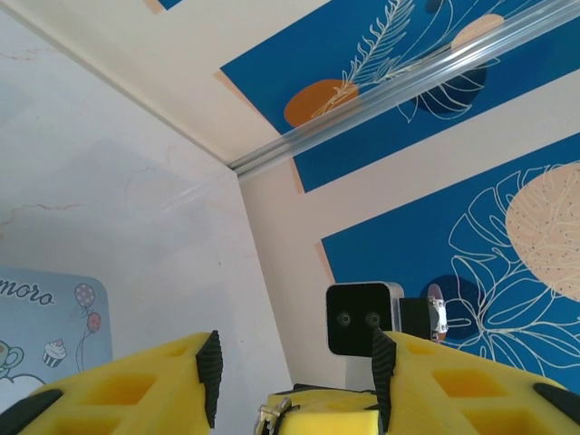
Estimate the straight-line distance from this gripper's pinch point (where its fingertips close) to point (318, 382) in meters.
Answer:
0.645

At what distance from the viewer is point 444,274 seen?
0.638 m

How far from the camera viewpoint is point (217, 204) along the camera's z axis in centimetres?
66.1

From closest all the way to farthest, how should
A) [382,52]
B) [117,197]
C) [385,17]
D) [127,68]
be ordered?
[117,197] → [127,68] → [385,17] → [382,52]

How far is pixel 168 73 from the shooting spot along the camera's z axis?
0.553 meters

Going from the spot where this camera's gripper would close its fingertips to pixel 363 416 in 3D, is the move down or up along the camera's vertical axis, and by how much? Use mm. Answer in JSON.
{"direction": "down", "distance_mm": 36}

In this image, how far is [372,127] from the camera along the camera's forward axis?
771 millimetres

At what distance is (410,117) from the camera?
2.434 feet

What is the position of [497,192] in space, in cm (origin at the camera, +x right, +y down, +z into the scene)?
(37.3, -4.1, 64.0)

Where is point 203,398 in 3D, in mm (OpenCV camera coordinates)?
(-19, 40, 78)

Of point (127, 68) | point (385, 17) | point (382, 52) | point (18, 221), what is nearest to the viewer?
point (18, 221)

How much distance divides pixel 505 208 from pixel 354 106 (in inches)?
14.14

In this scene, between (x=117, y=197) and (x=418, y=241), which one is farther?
(x=418, y=241)

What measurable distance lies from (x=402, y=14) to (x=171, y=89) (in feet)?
1.329

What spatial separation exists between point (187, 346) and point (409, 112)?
2.487 feet

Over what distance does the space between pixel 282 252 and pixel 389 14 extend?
48.8cm

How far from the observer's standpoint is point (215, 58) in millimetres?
559

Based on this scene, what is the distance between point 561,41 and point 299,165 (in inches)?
21.73

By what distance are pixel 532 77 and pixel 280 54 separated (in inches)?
18.85

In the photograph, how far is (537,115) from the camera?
64.6 centimetres

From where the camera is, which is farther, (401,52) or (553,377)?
(401,52)

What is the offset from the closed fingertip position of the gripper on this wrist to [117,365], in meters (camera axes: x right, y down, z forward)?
(-0.037, -0.004, -0.021)

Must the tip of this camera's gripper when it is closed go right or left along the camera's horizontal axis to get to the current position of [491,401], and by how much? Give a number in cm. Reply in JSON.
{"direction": "right", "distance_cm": 3.2}

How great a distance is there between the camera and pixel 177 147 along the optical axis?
2.004ft

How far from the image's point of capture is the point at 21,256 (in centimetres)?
29.3

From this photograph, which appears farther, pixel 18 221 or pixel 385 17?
pixel 385 17

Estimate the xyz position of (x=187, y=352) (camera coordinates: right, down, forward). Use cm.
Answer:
(-2.3, 3.0, 7.9)
